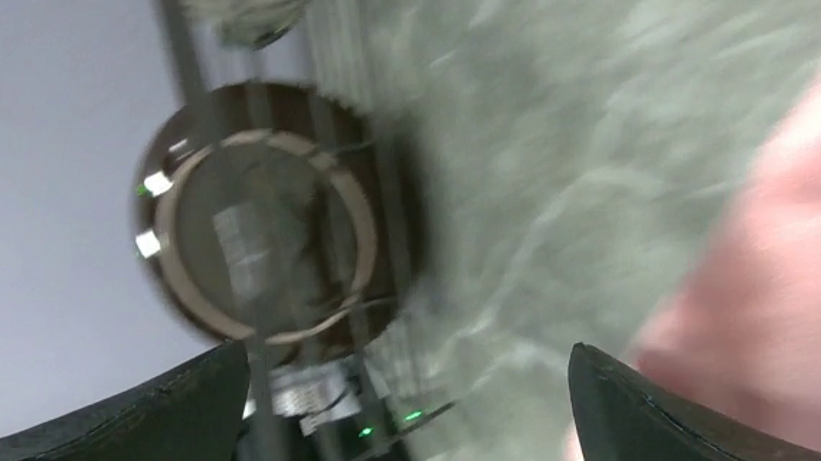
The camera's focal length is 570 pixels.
* **lateral correction for the pink napkin located at <765, 333>:** right
